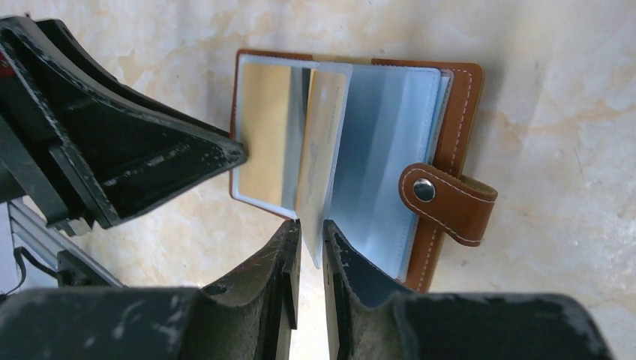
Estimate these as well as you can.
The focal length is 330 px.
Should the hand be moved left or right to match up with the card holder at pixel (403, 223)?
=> right
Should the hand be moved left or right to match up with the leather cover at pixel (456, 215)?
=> right
